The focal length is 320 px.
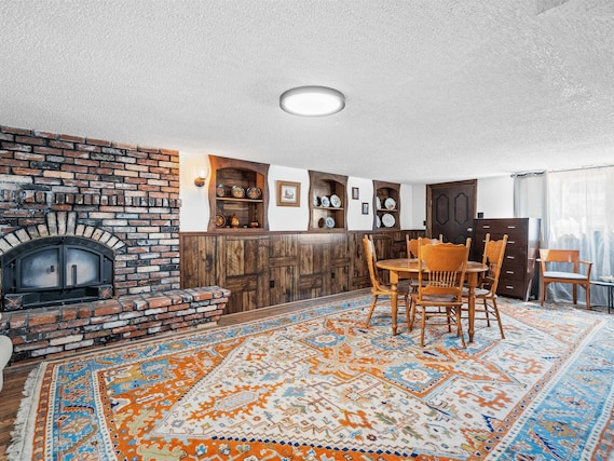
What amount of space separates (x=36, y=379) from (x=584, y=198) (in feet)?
22.6

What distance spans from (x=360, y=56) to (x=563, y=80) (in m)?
1.30

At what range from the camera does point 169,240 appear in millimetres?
4005

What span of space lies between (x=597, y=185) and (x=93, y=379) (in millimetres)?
6584

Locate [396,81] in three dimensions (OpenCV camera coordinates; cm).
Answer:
(57, -94, 202)

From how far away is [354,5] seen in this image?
1.33 metres

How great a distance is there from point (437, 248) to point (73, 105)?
3.18 m

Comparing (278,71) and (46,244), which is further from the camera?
(46,244)

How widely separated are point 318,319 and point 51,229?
3.02 meters

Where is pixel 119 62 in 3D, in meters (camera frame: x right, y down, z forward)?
(-1.04, -0.93, 1.84)

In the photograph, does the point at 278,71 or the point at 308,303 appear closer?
the point at 278,71

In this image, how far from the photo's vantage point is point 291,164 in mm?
4872

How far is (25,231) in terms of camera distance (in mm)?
3215

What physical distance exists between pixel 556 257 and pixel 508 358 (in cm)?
306

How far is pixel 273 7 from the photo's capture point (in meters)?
1.34

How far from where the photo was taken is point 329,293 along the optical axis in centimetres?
559

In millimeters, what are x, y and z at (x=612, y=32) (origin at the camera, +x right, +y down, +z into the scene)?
(1383, -894, 1410)

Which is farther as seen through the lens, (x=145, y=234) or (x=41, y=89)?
(x=145, y=234)

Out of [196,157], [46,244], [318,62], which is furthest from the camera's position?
[196,157]

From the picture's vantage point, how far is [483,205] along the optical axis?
19.6ft

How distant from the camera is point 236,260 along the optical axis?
452cm

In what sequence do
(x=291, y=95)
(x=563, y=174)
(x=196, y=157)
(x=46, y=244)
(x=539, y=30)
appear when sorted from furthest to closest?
(x=563, y=174), (x=196, y=157), (x=46, y=244), (x=291, y=95), (x=539, y=30)

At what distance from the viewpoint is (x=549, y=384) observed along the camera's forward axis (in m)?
2.31
